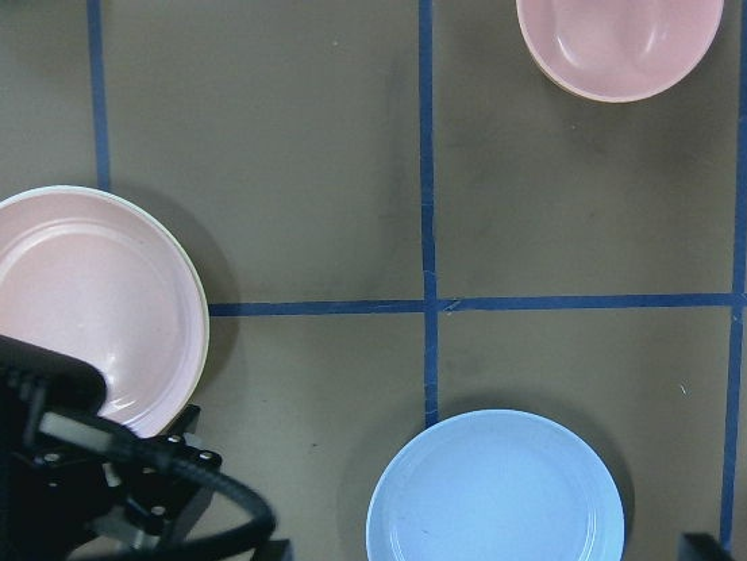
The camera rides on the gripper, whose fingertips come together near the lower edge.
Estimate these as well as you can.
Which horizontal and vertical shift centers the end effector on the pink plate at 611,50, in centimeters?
11.7 cm to the right and 23.2 cm up.
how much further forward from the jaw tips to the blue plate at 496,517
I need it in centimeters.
I'd say 33.9 cm.
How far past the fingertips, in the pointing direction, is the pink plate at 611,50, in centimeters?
Something like 32.2 cm.
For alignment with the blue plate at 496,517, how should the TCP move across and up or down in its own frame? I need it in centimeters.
You'd move 3.7 cm to the right and 13.1 cm down.
